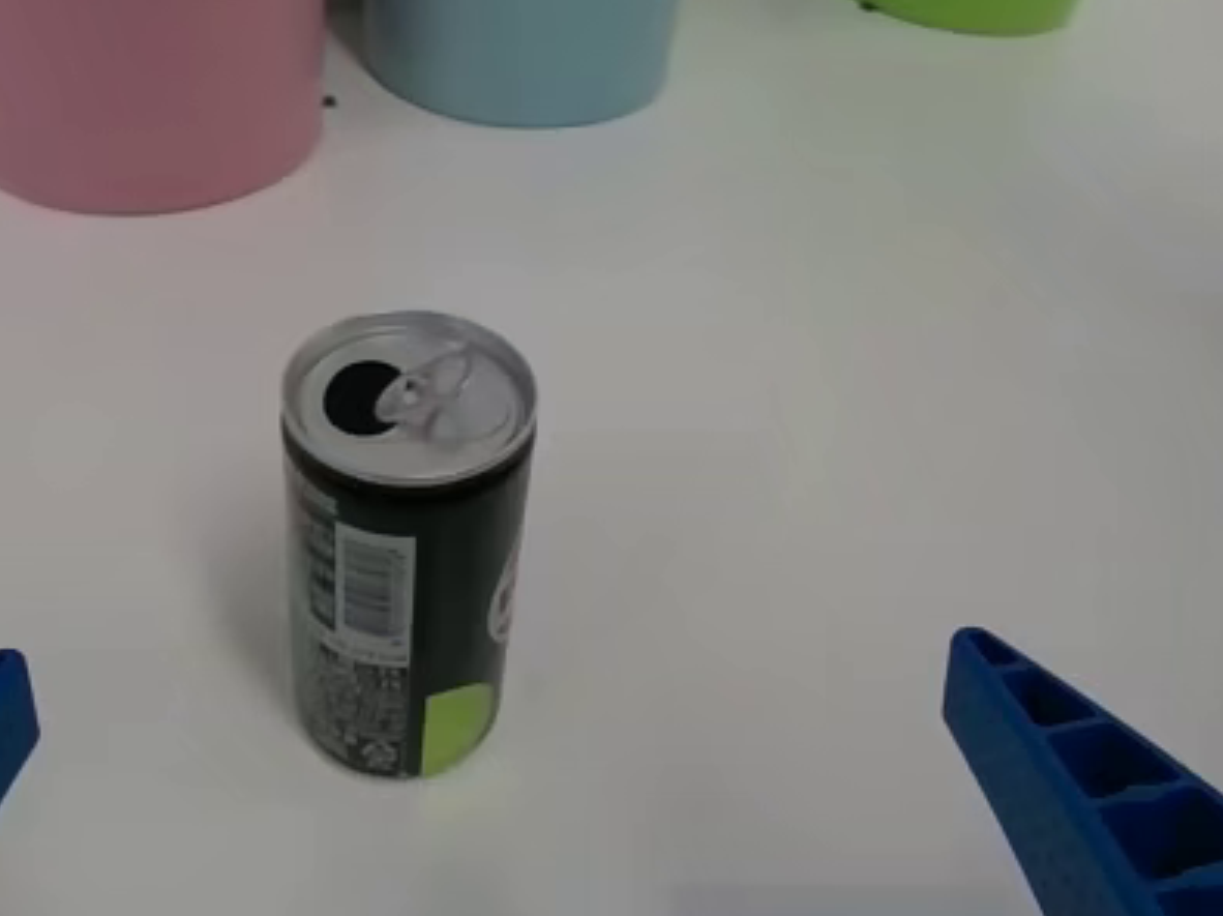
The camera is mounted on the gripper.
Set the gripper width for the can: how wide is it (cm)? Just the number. 4.8
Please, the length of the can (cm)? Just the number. 11.2
